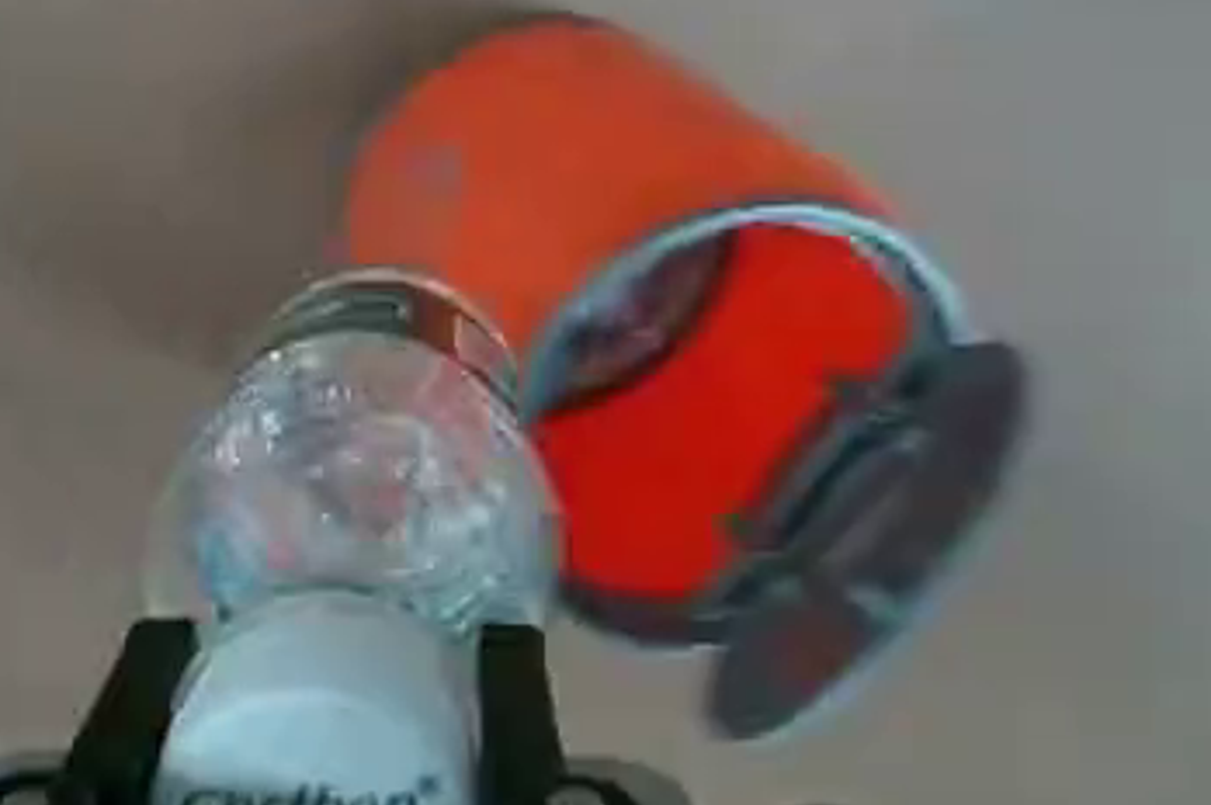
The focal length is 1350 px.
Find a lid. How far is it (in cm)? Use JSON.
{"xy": [317, 789], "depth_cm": 12.3}
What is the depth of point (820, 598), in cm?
43.0
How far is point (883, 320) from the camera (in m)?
0.43
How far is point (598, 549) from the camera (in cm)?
47.6
